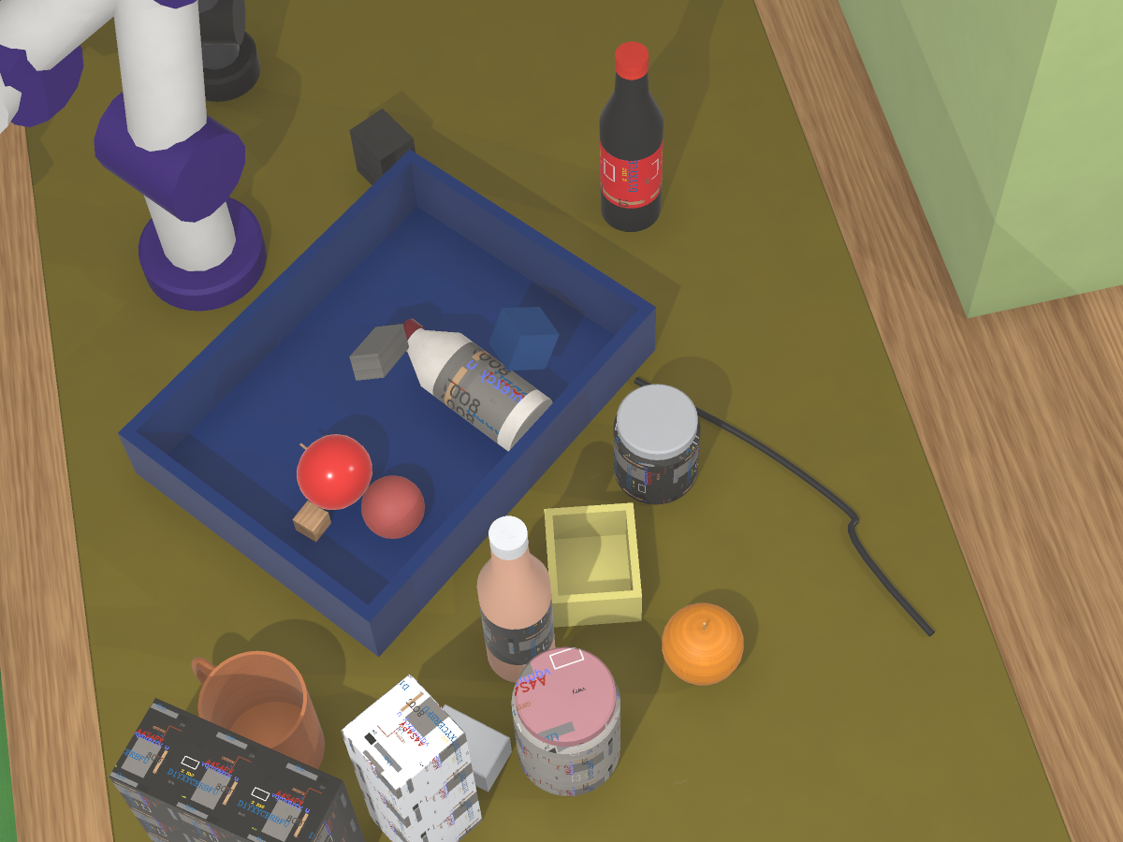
Along the camera's viewing axis, the cube at 523,339 is 1.75 m out.
Along the camera's viewing axis, the spot at pixel 231,366 is 1.82 m out.
Along the camera's viewing axis, the jar at 656,444 is 1.70 m out.
Along the camera's viewing axis, the spot at pixel 423,639 is 1.72 m out.
Along the camera's viewing axis, the block at 379,145 is 1.91 m out.
Along the camera's viewing axis, the spot at pixel 136,336 is 1.88 m out.
